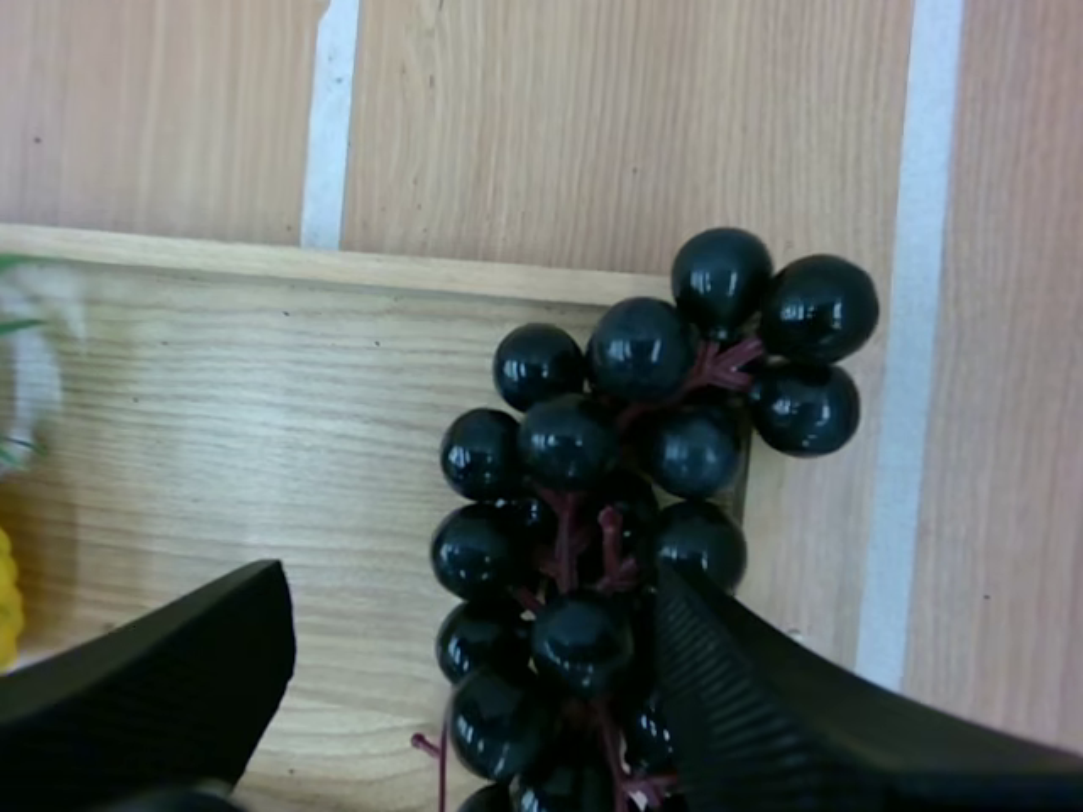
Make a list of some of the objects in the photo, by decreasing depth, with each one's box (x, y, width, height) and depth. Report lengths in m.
wooden tray: [0, 225, 667, 585]; 0.186 m
black grape bunch: [413, 228, 465, 584]; 0.133 m

